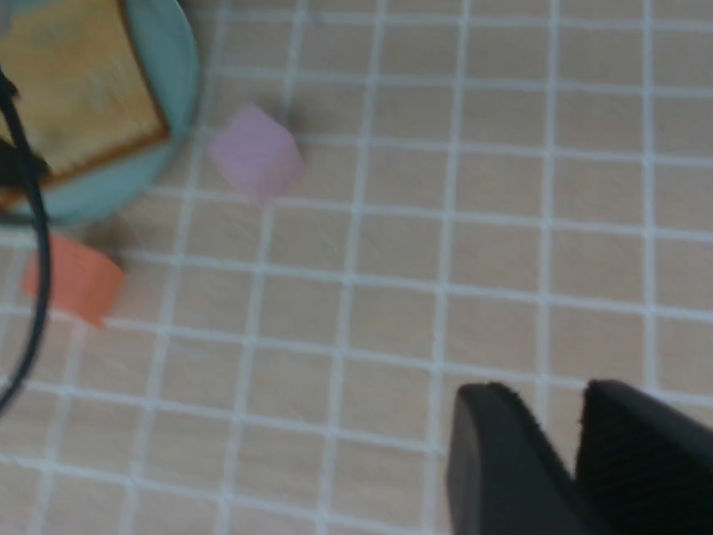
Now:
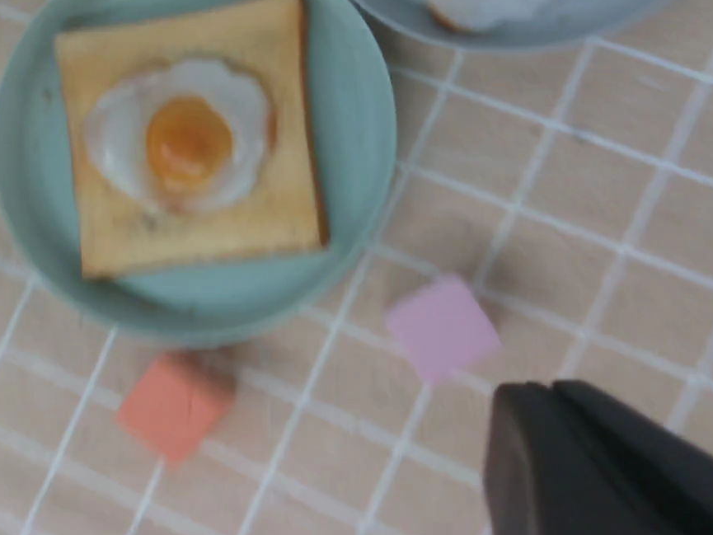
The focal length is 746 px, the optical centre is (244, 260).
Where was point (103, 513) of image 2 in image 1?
[34, 406]
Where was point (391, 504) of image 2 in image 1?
[263, 312]
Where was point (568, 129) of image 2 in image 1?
[309, 19]
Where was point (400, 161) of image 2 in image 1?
[204, 72]
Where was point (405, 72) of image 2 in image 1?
[193, 12]
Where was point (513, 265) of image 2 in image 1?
[301, 112]
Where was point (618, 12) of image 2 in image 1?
out of view
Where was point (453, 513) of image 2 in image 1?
[312, 301]
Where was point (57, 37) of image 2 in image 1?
out of view
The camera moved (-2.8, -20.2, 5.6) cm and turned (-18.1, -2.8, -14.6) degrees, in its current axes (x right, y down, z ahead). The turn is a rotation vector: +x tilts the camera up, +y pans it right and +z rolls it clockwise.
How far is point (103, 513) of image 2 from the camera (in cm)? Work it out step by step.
Match in image 1: (34, 406)
Lens distortion: small
Corrected for the turn = (34, 406) rotated by (18.1, 2.8, 14.6) degrees = (73, 118)
Shift in y = 118 - 513 = -395 px
Pixels from centre = 118 - 260 = -142 px
Depth = (focal length * move down - pixels from centre * move ahead) / shift = (746 * (-20.2) - (-142) * 5.6) / (-395) = (-15069.2 - (-795.2)) / (-395) = -14274 / (-395) = 36.1 cm
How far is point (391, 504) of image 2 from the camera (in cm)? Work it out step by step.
Match in image 1: (263, 312)
Lens distortion: small
Corrected for the turn = (263, 312) rotated by (18.1, 2.8, 14.6) degrees = (317, 83)
Shift in y = 83 - 504 = -421 px
Pixels from centre = 83 - 260 = -177 px
Depth = (focal length * move down - pixels from centre * move ahead) / shift = (746 * (-20.2) - (-177) * 5.6) / (-421) = (-15069.2 - (-991.2)) / (-421) = -14078 / (-421) = 33.4 cm
